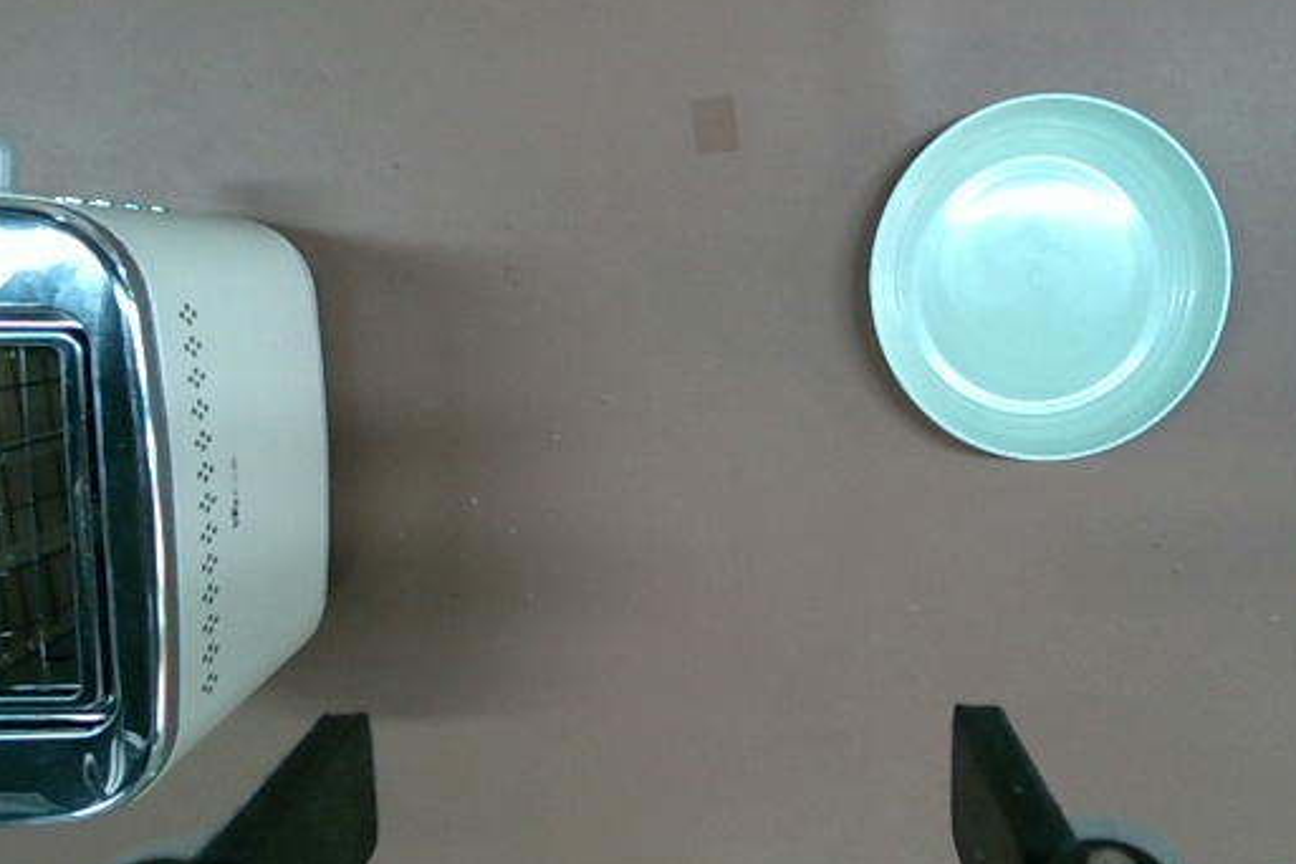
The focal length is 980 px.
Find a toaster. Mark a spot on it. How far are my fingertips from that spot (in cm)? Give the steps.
Where the fingertips would meet: at (669, 732), depth ~ 16.4 cm
Toaster: at (218, 478), depth ~ 41.2 cm
Forward = object depth - fingertip depth = 41.2 - 16.4 = 24.8 cm
Right of the fingertips ~ -20.7 cm
Down from the fingertips ~ -1.3 cm
Distance = sqrt(forward**2 + right**2 + down**2) = sqrt(24.8**2 + (-20.7)**2 + (-1.3)**2) = 32.3 cm
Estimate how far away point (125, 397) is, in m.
0.366
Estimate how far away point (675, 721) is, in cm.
57.2
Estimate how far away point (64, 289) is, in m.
0.359
